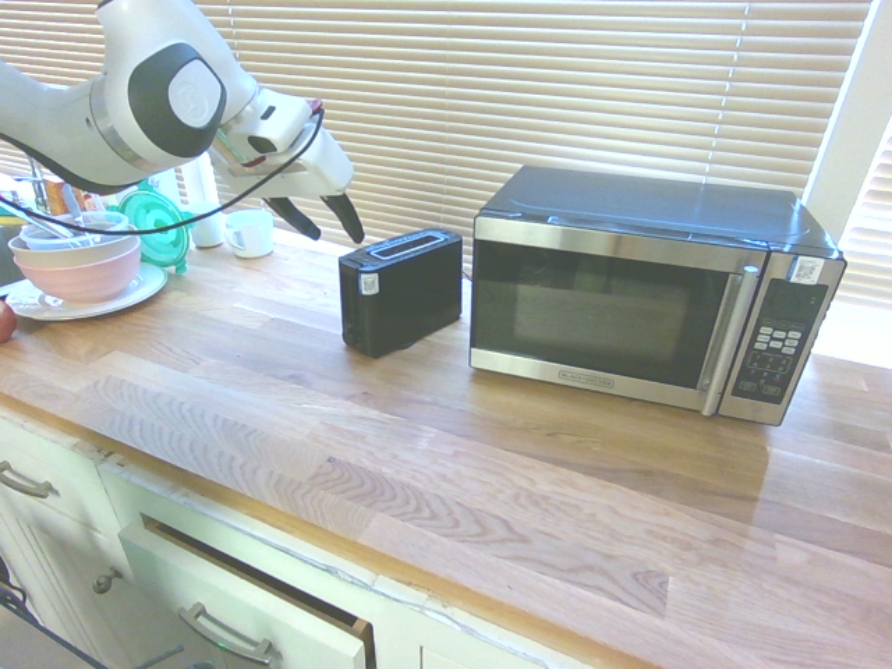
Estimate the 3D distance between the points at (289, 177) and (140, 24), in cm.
20.4
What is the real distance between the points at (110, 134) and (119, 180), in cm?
6.1
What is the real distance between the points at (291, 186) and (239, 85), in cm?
12.4
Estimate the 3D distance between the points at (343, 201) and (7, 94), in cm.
32.9
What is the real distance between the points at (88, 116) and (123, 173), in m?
0.056
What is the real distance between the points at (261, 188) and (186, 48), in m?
0.216
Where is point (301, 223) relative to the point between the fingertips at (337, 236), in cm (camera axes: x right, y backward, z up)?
-4.9, 0.5, 1.6
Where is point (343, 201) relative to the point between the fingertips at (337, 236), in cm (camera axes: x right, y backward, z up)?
2.2, 7.9, 2.9
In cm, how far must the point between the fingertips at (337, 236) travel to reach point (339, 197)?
9.5
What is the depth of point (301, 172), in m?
0.626
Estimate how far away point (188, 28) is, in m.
0.516
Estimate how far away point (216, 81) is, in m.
0.515
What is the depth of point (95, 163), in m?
0.511
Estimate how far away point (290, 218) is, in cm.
74.8
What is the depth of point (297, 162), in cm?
61.7
